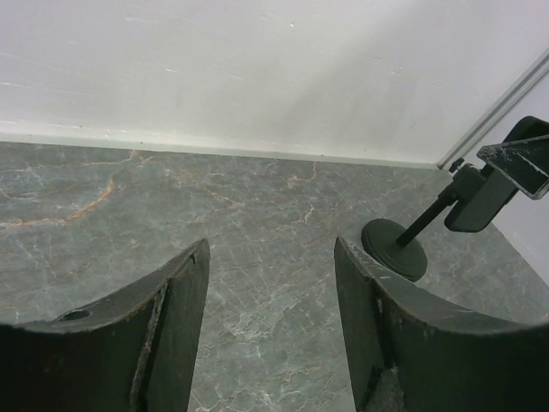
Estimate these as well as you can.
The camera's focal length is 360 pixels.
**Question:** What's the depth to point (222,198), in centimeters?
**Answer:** 47.5

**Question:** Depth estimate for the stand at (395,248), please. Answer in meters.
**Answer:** 0.532

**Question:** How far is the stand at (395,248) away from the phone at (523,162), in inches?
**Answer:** 8.8

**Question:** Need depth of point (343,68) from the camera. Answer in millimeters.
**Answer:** 545

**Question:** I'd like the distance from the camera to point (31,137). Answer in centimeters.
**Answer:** 41.3

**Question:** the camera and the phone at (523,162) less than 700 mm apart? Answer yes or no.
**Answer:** yes

